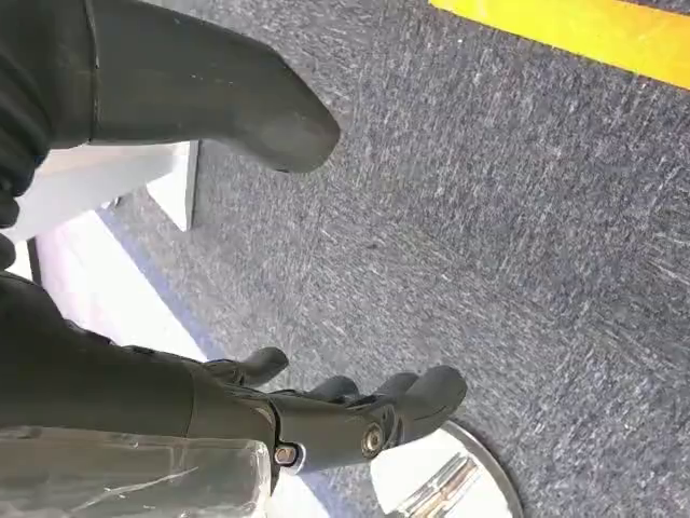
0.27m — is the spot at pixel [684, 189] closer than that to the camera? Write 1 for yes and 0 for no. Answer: 0
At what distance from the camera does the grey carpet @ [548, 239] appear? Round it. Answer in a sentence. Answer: Its depth is about 0.60m.
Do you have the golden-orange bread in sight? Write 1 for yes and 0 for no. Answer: 0
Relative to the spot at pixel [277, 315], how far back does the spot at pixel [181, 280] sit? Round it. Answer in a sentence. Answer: The spot at pixel [181, 280] sits 0.32m further back.
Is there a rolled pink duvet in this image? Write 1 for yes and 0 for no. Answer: 0
